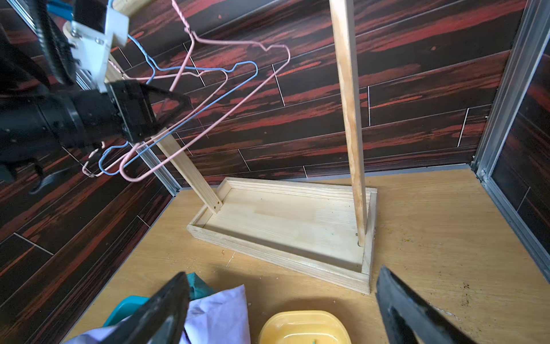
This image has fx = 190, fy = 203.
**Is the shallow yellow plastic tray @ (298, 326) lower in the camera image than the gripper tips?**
yes

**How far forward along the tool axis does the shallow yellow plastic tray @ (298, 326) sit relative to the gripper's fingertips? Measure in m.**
0.144

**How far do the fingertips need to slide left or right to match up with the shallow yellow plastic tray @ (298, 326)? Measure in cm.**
3.7 right

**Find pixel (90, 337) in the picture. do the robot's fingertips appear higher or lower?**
higher

